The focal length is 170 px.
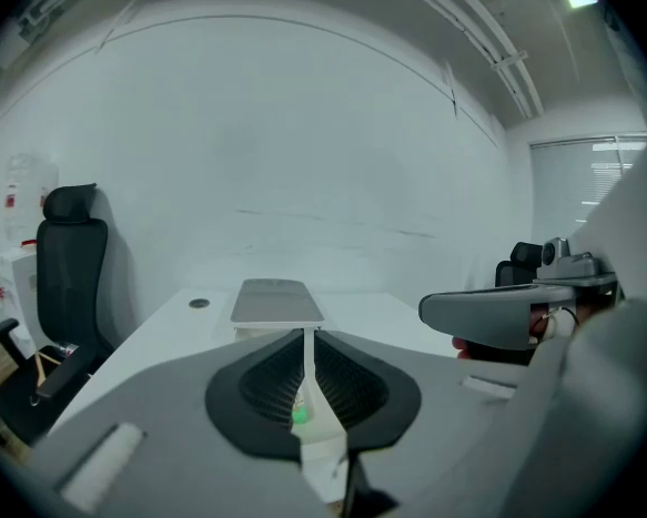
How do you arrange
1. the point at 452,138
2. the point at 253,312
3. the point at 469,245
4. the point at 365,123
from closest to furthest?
the point at 253,312 < the point at 365,123 < the point at 452,138 < the point at 469,245

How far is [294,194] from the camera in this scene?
0.600 meters

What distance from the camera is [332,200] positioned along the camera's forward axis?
2.142ft

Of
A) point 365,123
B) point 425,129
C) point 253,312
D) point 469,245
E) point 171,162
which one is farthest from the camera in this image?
point 469,245

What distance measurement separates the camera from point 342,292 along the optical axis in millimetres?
740

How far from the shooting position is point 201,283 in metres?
0.550

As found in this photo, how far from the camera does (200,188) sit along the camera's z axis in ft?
1.586

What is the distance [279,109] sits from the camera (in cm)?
50.5

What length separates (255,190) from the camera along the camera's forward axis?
0.552 metres

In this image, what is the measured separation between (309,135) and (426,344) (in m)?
0.826

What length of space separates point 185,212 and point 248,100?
19.70 inches

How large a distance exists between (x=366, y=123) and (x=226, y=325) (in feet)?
3.136

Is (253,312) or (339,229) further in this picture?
(339,229)

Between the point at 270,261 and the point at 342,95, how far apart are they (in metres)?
0.805

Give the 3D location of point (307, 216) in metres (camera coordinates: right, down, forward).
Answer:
(-0.060, -0.164, 0.634)

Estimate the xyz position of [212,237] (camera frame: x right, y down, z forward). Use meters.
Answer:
(-0.404, -0.074, 0.535)

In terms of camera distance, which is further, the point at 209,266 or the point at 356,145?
the point at 356,145

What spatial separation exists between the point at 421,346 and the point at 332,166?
695mm

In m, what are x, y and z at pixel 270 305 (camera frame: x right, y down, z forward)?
(-0.123, 0.110, 0.374)

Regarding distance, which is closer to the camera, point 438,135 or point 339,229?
point 339,229

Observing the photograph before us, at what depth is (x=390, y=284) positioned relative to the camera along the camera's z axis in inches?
32.69

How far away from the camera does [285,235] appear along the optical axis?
621 mm

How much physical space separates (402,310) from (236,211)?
732 millimetres
